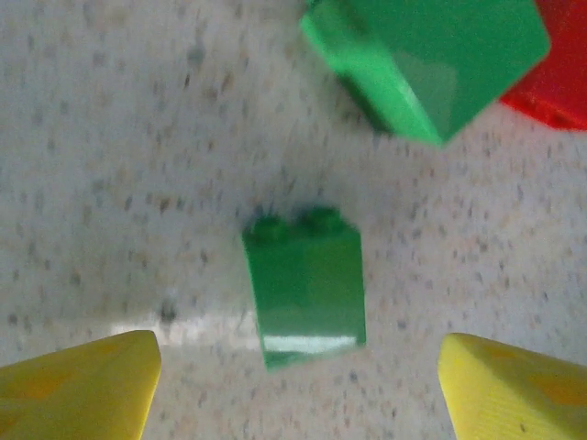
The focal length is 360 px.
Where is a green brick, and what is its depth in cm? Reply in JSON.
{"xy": [304, 263], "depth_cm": 9.5}
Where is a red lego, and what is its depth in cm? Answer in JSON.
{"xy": [551, 93], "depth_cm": 9.7}
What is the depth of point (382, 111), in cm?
8.9
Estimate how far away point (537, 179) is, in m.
0.124
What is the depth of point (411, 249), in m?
0.121
